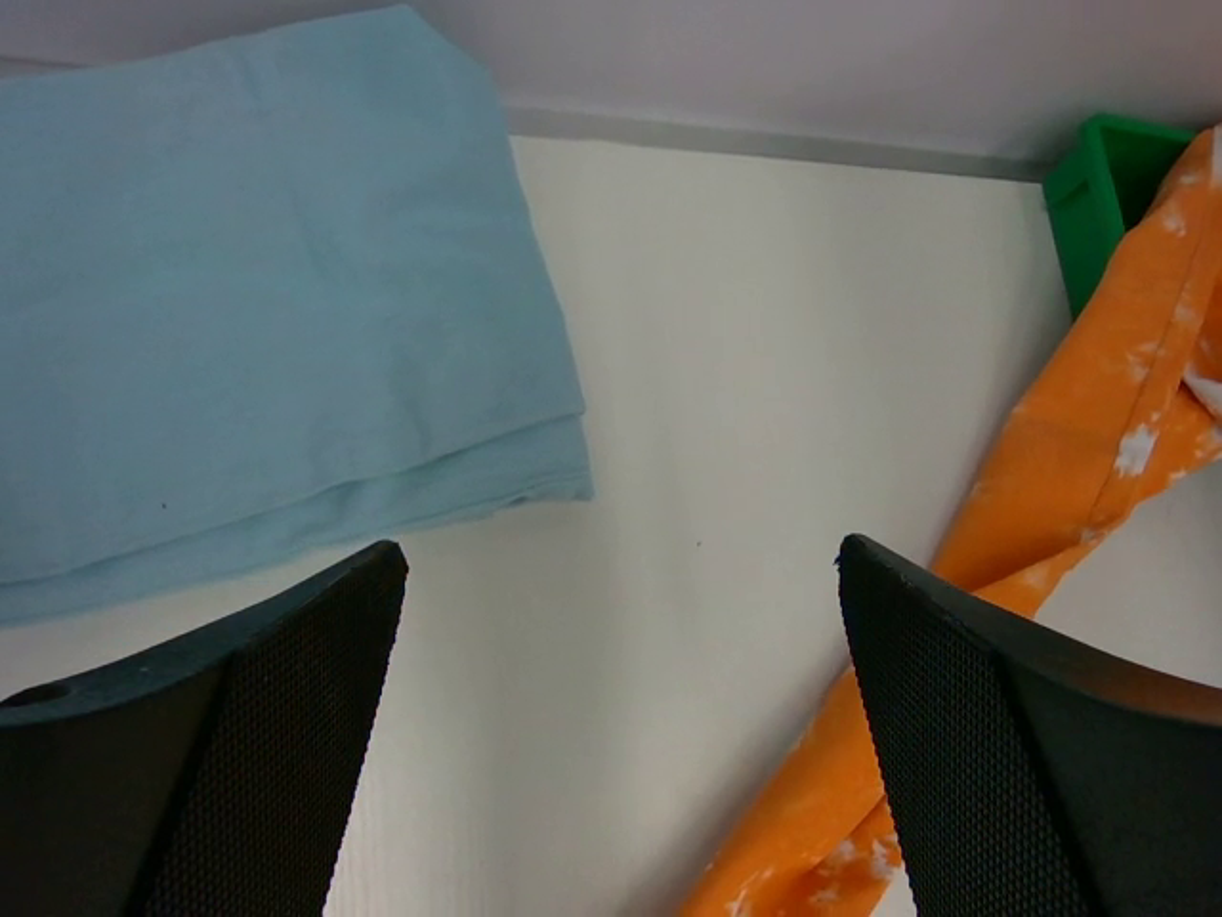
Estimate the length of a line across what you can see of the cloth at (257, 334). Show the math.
Physical span ≈ 26.6 cm
Edge pixels: (202, 47), (299, 549)
Apparent span = √((299 − 202)² + (549 − 47)²) = 511 px
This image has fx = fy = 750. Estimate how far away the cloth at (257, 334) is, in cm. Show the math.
Distance = focal length × physical span / apparent span = 750 × 26.6 / 511 = 39.0 cm
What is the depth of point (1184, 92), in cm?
56.8
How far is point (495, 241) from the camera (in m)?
0.425
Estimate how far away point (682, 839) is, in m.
0.397
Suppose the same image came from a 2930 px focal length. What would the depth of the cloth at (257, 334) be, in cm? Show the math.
Distance = focal length × physical span / apparent span = 2930 × 26.6 / 511 = 152.5 cm
